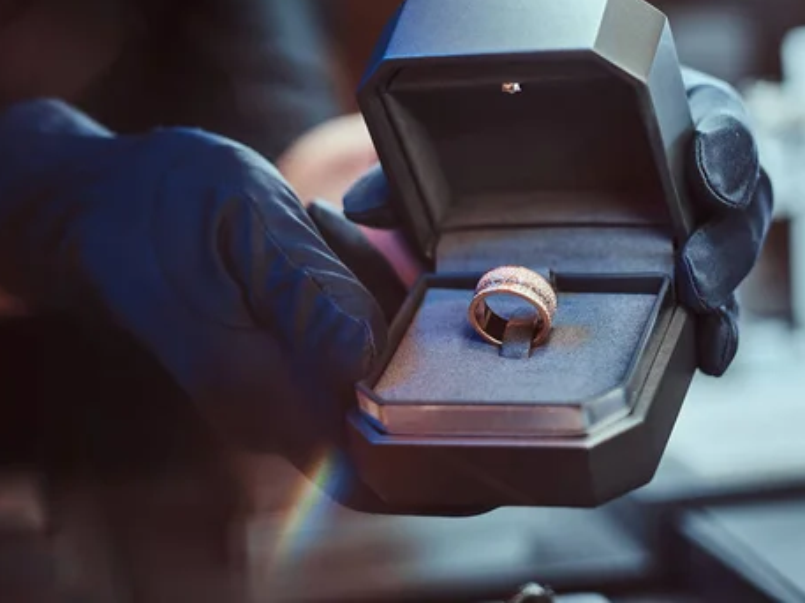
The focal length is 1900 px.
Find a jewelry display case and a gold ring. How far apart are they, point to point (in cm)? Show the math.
Jewelry display case: at (546, 203), depth ≈ 46.1 cm
Gold ring: at (518, 290), depth ≈ 42.1 cm
Difference in the image plane ≈ 2.1 cm
Depth difference = 46.1 - 42.1 = 4.0 cm
Distance = √(difference in the image plane² + depth difference²) = √(2.1² + 4.0²) = 4.5 cm
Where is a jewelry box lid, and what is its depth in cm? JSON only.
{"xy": [531, 111], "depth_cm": 45.0}
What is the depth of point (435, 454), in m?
0.419
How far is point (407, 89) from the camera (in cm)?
43.9
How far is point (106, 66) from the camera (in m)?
0.534
